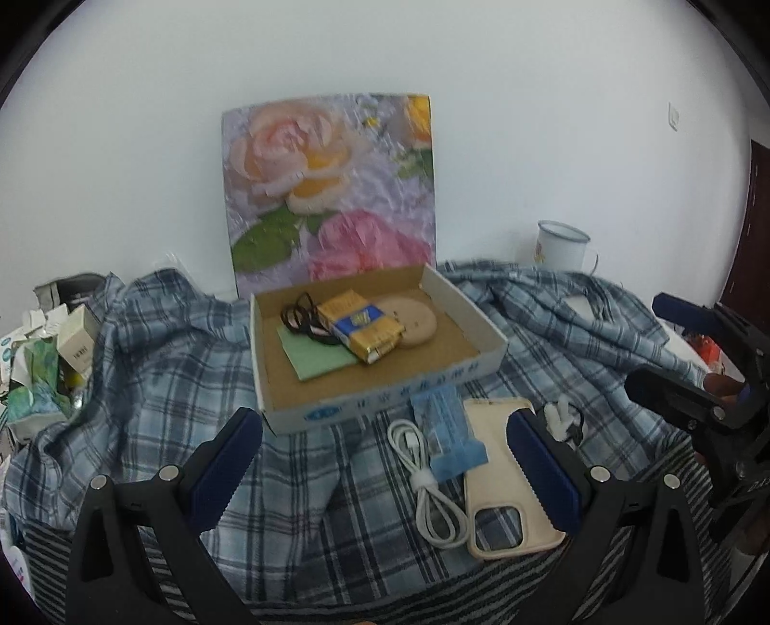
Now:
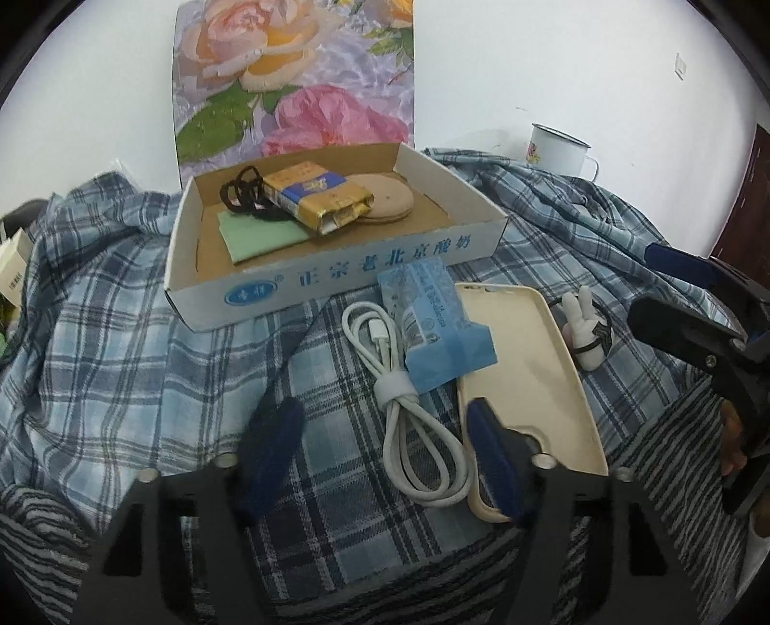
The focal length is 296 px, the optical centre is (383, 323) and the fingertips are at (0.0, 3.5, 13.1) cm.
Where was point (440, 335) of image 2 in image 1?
[451, 449]
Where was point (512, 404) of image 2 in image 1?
[500, 486]
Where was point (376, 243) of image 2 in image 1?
[410, 379]
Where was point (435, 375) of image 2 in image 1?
[449, 472]
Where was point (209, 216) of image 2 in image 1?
[269, 329]
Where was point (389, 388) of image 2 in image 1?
[419, 480]
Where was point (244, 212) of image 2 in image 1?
[301, 333]
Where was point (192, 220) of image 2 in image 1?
[260, 340]
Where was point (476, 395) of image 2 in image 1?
[475, 483]
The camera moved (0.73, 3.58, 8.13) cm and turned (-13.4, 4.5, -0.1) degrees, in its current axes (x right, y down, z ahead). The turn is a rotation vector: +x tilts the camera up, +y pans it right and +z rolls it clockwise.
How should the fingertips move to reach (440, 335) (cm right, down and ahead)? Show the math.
In image 1: (451, 449)
Lens distortion: too large to triangulate
Depth by eye ≈ 12.8 cm
Right of the camera = (x - centre x) × depth / focal length = (440 - 383) × 12.8 / 296 = 2.5 cm
Down from the camera = (y - centre y) × depth / focal length = (335 - 323) × 12.8 / 296 = 0.5 cm
Offset = (right, down, depth) - fingertips = (2.5, 0.5, 12.8) - (0.0, 3.5, 13.1) = (2.5, -3.0, -0.3) cm
Between the fingers? no
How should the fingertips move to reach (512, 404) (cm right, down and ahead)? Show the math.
In image 1: (500, 486)
Lens distortion: too large to triangulate
Depth by eye ≈ 13.6 cm
Right of the camera ≈ 6.5 cm
Down from the camera ≈ 4.1 cm
Offset = (right, down, depth) - fingertips = (6.5, 4.1, 13.6) - (0.0, 3.5, 13.1) = (6.5, 0.6, 0.5) cm
Between the fingers? no
